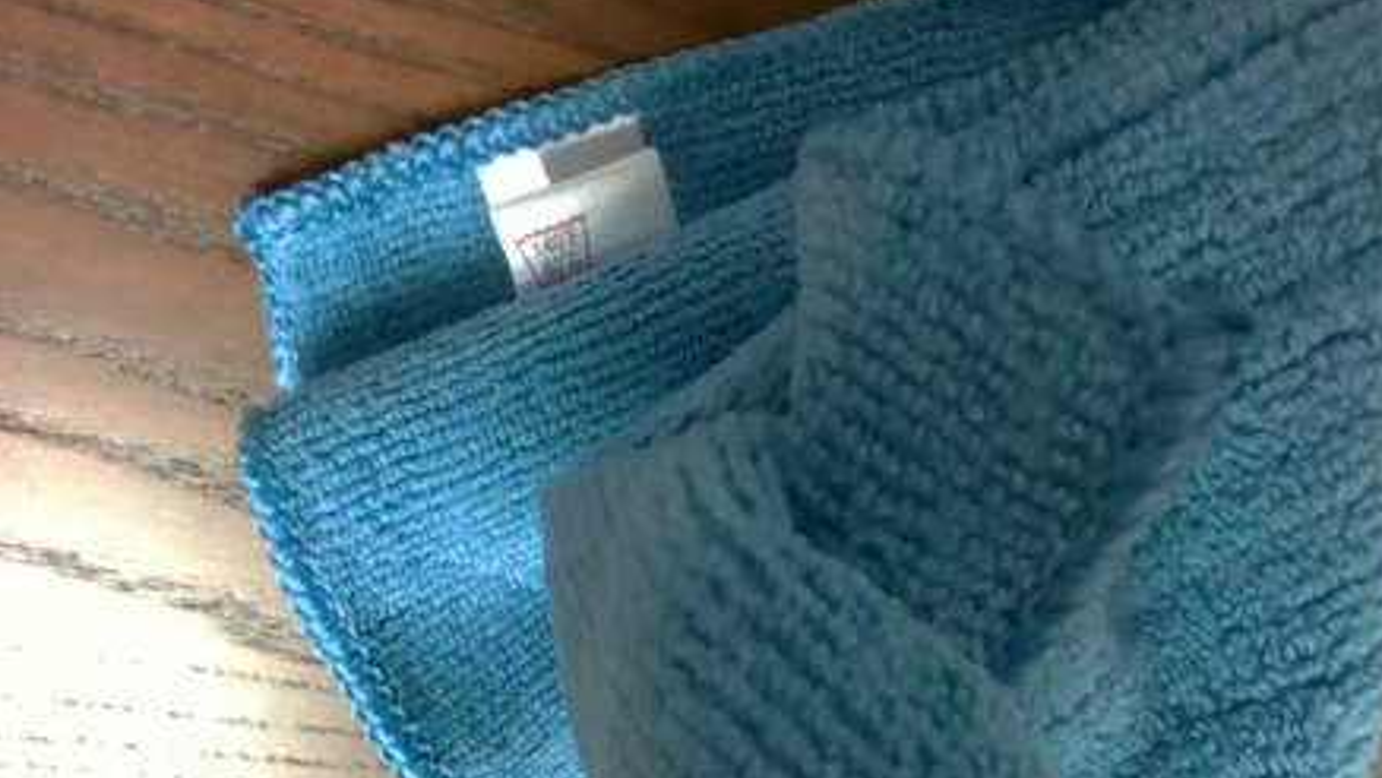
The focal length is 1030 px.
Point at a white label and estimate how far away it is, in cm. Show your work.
Position in the image: (583, 213)
Endpoints: (498, 231), (666, 175)
Size in pixels = sqrt((666 - 498)^2 + (231 - 175)^2) = 177 px
True size ≈ 2.2 cm
Distance = focal length * true size / size in pixels = 1030 * 2.2 / 177 = 12.8 cm
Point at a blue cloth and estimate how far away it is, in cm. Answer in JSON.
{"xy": [1004, 532], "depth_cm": 8.1}
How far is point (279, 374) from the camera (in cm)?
12.9
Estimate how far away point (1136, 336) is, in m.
0.077
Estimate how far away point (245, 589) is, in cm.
14.3
